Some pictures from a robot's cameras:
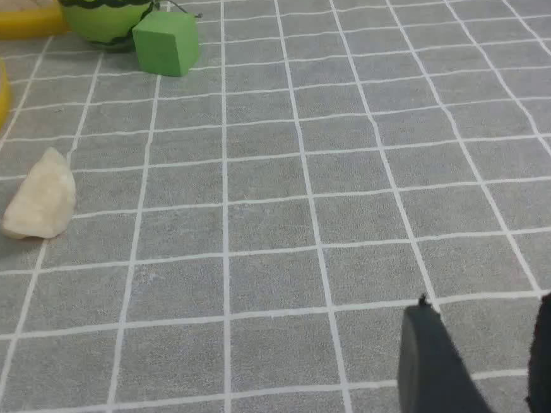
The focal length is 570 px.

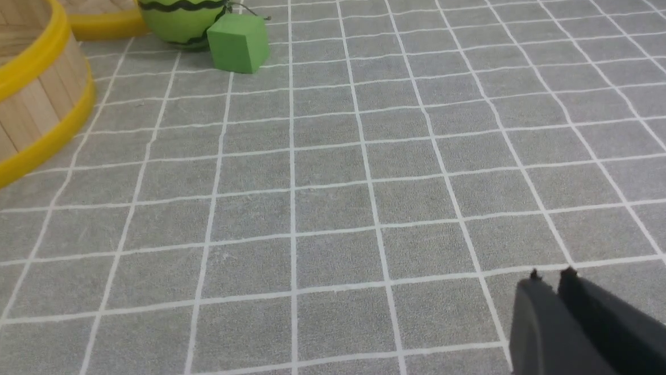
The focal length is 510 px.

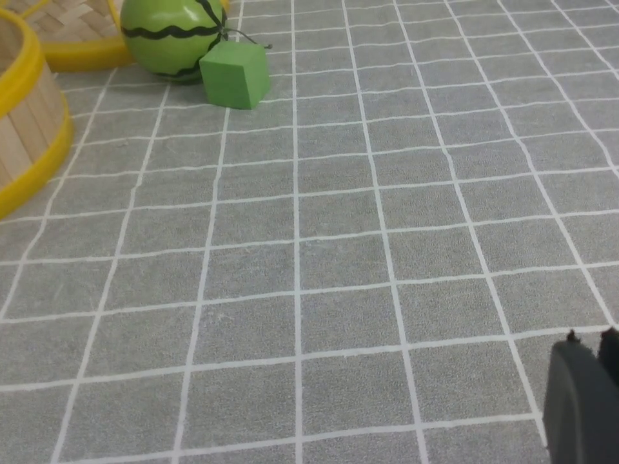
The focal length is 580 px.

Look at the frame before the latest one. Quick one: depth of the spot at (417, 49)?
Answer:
17.6 inches
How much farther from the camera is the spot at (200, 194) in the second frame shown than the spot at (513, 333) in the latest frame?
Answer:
2.4 inches
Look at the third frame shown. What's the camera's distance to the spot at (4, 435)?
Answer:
9.9 inches
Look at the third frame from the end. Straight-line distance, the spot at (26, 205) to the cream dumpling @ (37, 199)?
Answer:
0.3 inches
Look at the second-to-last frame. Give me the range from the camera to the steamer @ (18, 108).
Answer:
13.2 inches
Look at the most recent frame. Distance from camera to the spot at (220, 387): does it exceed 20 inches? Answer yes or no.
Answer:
No
